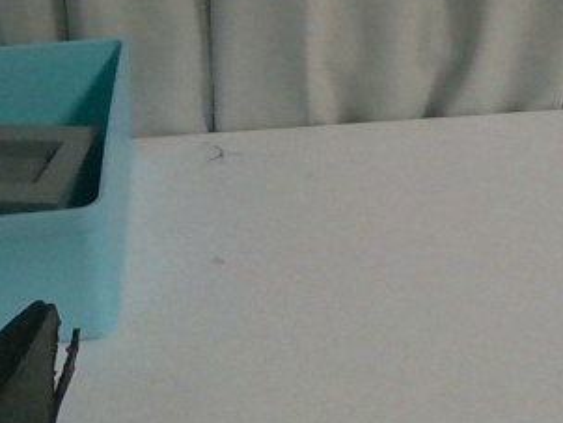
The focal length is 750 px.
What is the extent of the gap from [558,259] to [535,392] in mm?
121

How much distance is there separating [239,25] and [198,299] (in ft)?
0.758

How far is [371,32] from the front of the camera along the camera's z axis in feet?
2.032

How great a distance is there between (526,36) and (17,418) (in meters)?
0.623

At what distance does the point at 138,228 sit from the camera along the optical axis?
550 millimetres

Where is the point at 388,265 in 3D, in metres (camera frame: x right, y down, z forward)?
(0.073, 0.036, 0.514)

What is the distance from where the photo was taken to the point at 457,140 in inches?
25.21

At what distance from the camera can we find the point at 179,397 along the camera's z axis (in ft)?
1.398

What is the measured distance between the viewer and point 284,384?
1.419 feet

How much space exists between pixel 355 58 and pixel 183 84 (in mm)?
150

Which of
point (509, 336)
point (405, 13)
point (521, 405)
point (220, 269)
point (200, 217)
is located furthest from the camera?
point (405, 13)

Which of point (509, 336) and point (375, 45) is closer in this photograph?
point (509, 336)

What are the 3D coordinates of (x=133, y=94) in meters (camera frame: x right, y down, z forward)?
(-0.127, -0.101, 0.626)

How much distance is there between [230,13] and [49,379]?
0.515m

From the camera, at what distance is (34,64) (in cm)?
57.9

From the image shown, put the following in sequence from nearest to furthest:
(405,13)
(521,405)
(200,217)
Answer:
(521,405) < (200,217) < (405,13)

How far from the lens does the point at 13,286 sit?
1.373ft

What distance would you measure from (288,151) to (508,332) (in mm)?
249

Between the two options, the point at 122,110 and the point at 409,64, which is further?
the point at 409,64

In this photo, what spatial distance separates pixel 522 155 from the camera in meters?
0.619

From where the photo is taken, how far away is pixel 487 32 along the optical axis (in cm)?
62.2

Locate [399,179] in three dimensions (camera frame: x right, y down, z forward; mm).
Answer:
(94, -26, 595)

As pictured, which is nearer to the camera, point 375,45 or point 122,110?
point 122,110
